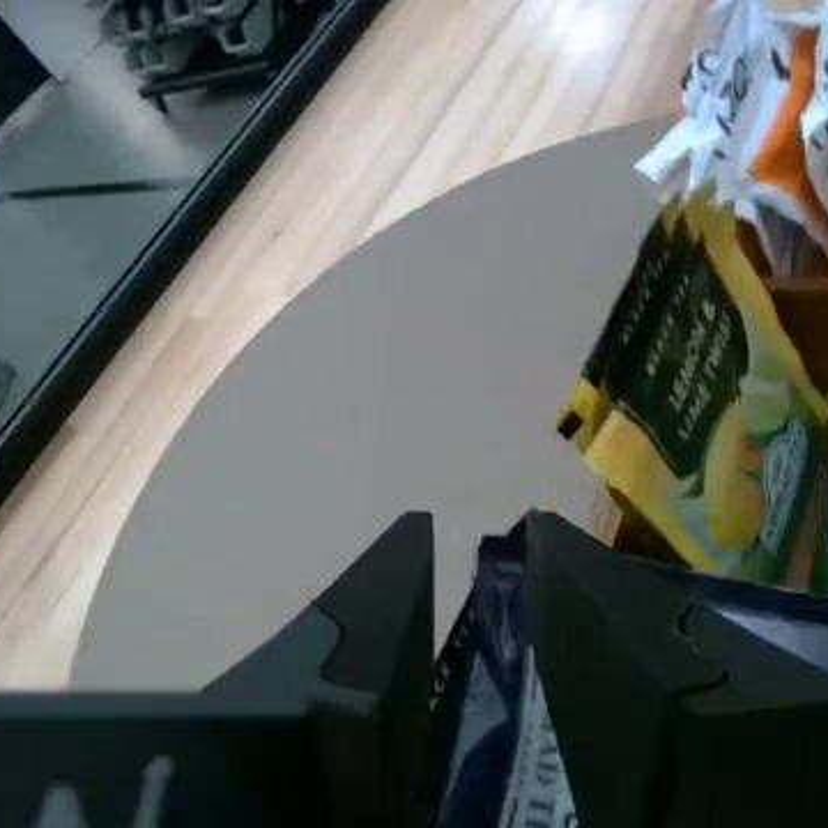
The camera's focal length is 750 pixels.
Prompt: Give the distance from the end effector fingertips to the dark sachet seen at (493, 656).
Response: approx. 1.8 cm

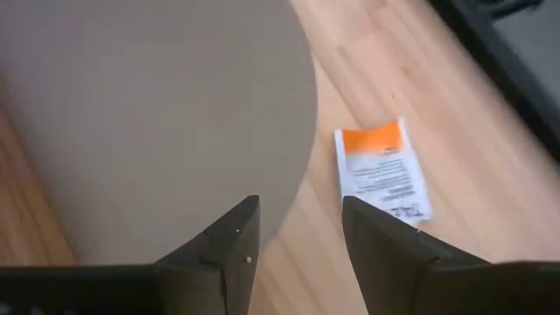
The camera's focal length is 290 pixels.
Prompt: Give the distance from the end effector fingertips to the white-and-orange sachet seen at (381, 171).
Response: approx. 12.1 cm

